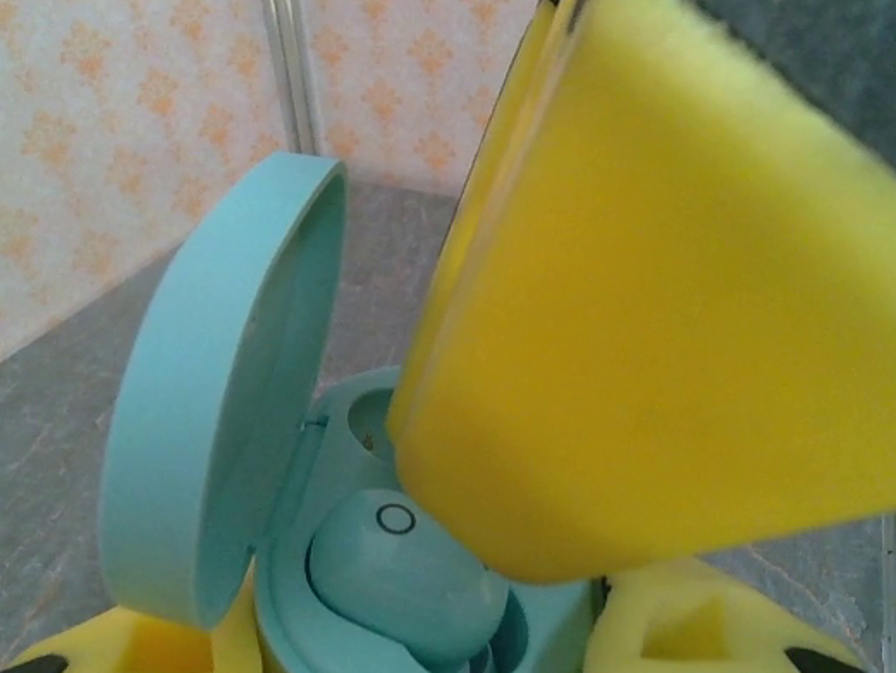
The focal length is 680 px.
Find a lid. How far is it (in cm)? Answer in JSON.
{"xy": [219, 384], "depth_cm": 5.3}
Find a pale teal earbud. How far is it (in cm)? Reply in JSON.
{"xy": [391, 570], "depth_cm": 6.5}
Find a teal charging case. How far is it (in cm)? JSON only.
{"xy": [241, 496], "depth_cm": 7.6}
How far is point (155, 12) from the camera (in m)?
0.708
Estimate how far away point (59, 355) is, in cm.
62.5
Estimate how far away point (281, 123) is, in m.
0.920
